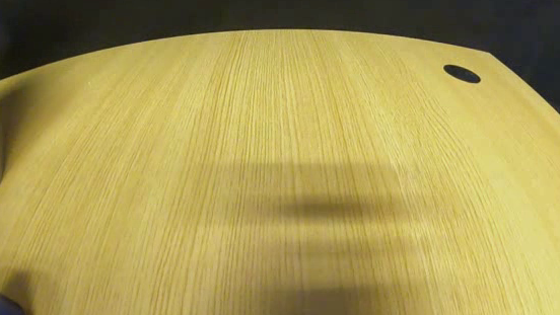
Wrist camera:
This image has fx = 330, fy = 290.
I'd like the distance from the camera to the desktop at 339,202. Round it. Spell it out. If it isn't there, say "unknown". twenty-three centimetres
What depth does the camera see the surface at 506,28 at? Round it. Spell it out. forty-four centimetres
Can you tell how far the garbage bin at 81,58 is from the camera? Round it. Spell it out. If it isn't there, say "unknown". unknown
